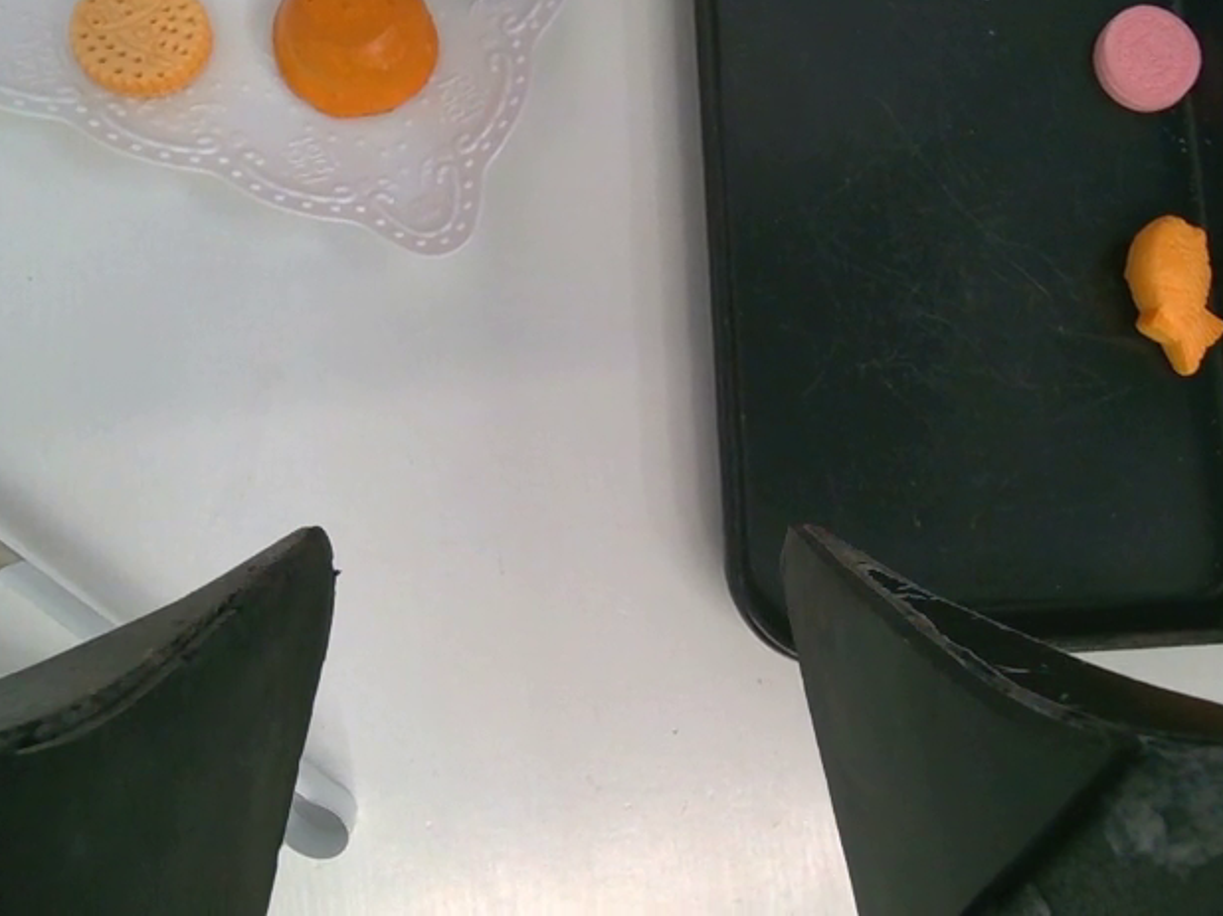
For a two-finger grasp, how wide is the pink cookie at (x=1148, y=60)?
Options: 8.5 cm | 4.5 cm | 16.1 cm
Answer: 4.5 cm
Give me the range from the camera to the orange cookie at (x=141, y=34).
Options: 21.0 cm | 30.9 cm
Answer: 30.9 cm
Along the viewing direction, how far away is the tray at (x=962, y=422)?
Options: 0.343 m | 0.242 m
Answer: 0.343 m
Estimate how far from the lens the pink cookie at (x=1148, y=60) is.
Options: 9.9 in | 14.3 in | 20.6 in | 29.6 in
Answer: 14.3 in
